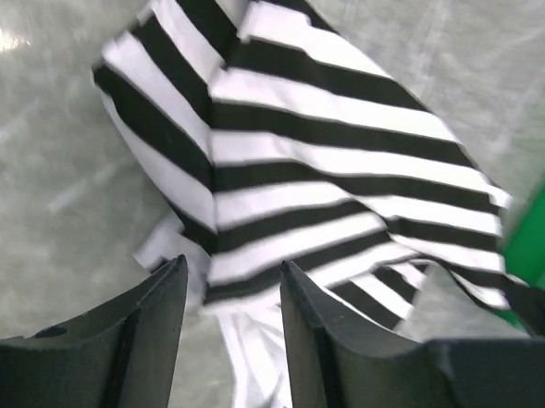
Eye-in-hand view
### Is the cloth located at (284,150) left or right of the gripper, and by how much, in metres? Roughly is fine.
I'd say 0.03 m right.

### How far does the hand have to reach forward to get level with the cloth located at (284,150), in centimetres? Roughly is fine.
Close to 13 cm.

